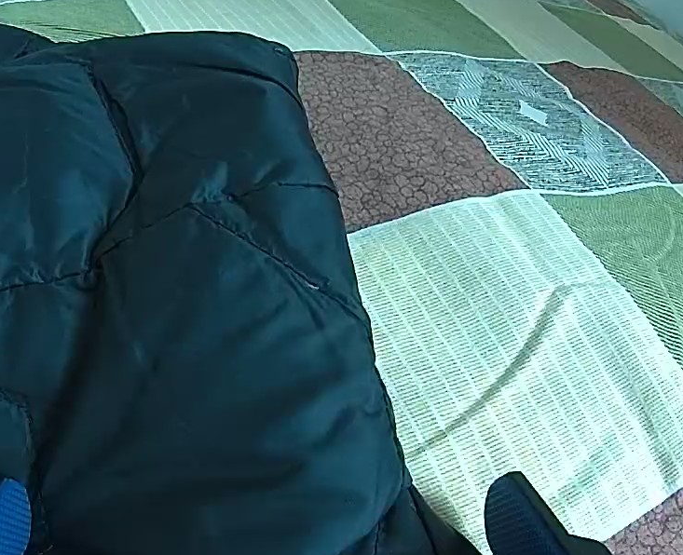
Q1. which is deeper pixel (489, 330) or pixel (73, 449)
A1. pixel (489, 330)

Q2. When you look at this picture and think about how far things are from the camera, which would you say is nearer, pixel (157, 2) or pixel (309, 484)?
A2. pixel (309, 484)

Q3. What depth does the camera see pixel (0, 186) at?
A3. 11.3 centimeters

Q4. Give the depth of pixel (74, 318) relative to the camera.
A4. 10.4 centimeters

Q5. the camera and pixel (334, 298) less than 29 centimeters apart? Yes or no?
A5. yes

